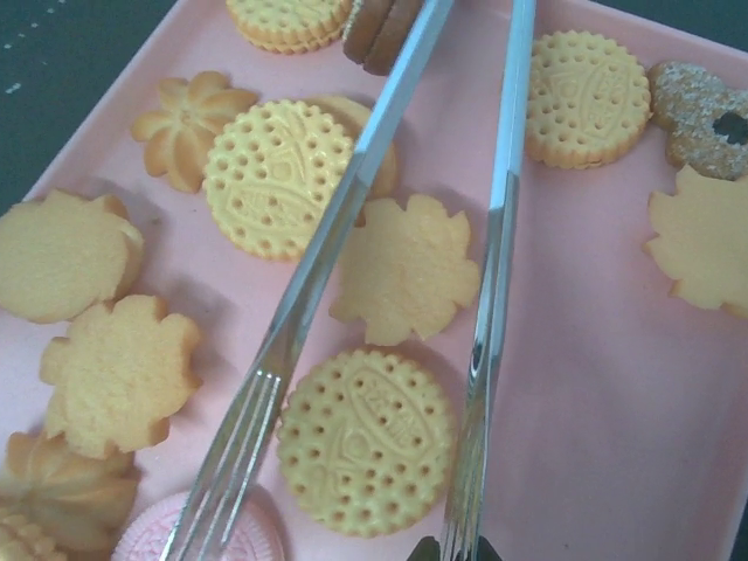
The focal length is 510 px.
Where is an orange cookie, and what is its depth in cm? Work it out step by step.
Location: (203, 104)
Edges: (153, 176), (219, 74)
Size in the image = sqrt((219 - 153)**2 + (176 - 74)**2) = 121 px
Actual size ~ 4.0 cm
Distance = focal length * actual size / size in the image = 510 * 4.0 / 121 = 16.9 cm
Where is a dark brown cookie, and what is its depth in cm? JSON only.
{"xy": [368, 28], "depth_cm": 15.6}
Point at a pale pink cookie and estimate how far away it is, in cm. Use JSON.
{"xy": [251, 534], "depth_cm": 12.9}
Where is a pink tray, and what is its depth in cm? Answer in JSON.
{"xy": [641, 385], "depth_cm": 14.0}
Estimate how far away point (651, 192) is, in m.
0.144
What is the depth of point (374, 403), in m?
0.132
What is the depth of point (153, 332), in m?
0.138
